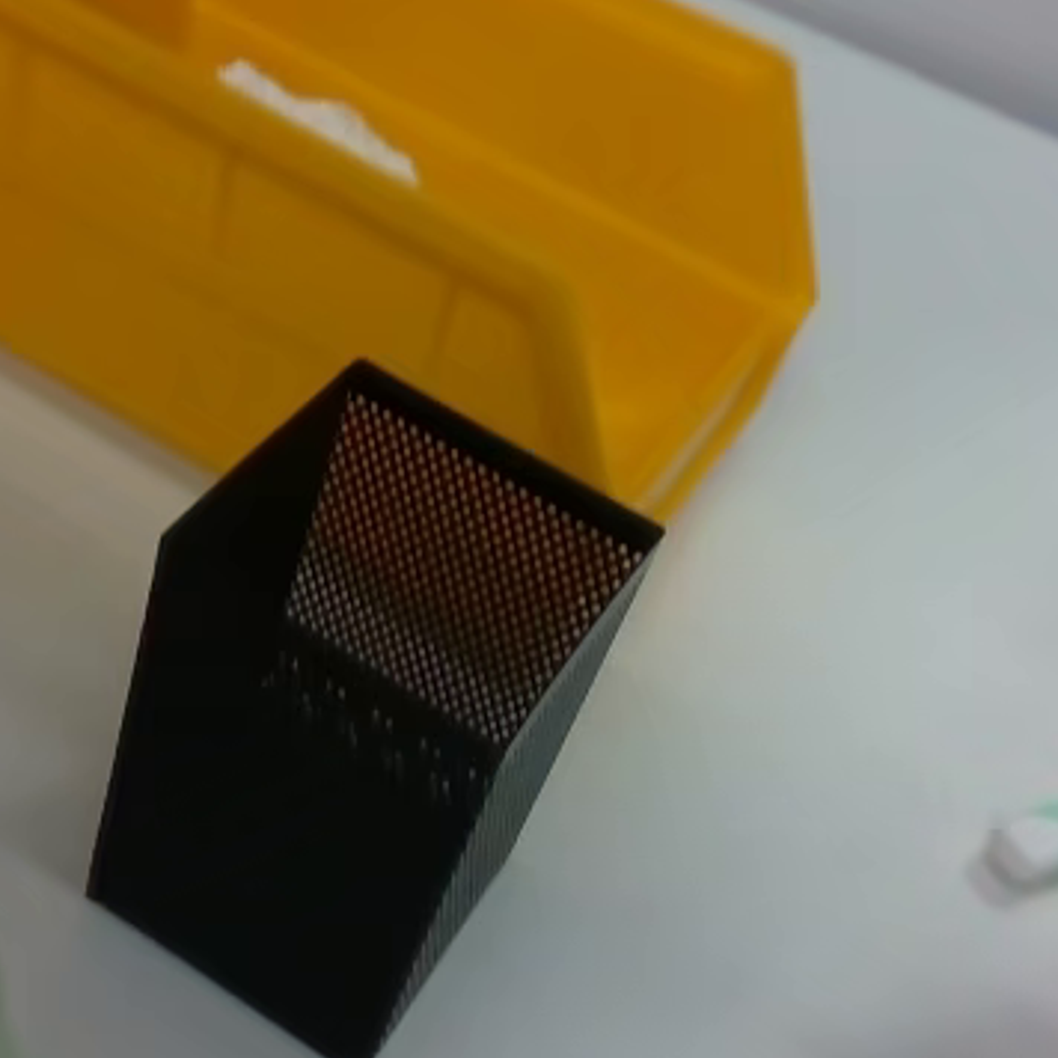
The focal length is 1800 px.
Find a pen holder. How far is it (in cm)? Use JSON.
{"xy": [387, 607], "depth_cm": 39.7}
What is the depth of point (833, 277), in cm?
63.8
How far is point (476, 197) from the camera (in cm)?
53.6
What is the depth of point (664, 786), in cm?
45.1
